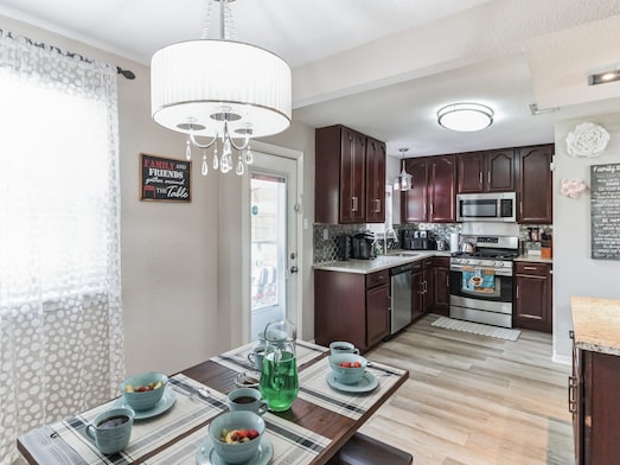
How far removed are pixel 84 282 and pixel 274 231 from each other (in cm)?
170

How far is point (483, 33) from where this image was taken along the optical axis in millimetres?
1641

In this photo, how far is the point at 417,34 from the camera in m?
1.82

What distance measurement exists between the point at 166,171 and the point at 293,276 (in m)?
1.65

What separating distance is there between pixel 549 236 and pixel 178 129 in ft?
16.8

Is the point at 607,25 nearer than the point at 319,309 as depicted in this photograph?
Yes

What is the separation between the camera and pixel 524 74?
2432 mm

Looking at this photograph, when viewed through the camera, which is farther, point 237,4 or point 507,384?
point 507,384

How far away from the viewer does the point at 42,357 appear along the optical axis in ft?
5.51

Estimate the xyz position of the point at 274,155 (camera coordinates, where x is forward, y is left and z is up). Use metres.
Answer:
(3.17, 0.34, 0.71)

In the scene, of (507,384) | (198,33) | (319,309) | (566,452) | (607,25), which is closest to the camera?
(607,25)

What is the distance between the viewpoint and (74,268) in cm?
179

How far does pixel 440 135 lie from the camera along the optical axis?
13.7 ft

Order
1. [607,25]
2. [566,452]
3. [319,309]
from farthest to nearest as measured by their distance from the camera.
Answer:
[319,309] > [566,452] > [607,25]

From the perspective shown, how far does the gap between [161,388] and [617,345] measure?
5.92 feet

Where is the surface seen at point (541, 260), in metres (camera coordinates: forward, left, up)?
(4.51, -2.84, -0.34)

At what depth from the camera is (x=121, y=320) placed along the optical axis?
2003mm

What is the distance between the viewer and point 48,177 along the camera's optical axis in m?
1.67

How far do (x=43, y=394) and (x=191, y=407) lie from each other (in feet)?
3.44

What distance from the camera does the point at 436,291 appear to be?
5.21 m

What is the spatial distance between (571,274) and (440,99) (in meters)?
2.14

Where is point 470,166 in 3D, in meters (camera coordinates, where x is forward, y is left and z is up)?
(5.11, -2.28, 0.95)
